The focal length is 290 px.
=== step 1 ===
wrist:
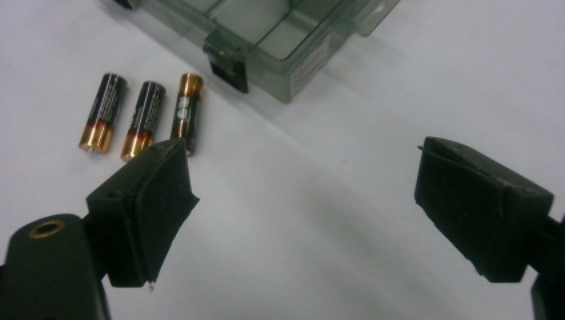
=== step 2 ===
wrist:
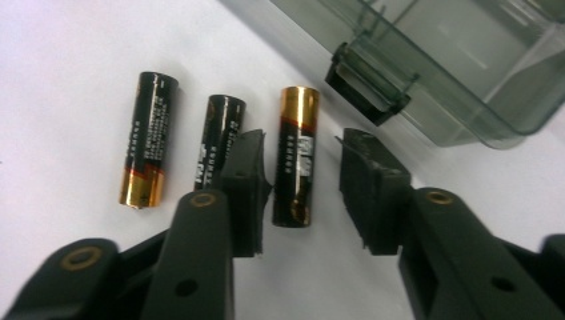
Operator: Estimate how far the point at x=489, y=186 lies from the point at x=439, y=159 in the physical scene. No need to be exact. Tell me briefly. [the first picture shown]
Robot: ~18 mm
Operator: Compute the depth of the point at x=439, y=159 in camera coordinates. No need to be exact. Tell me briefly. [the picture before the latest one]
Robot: About 86 mm.
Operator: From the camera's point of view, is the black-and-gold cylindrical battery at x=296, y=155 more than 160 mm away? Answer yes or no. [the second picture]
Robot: No.
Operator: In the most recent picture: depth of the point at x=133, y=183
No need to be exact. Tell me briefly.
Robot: Roughly 104 mm from the viewpoint.
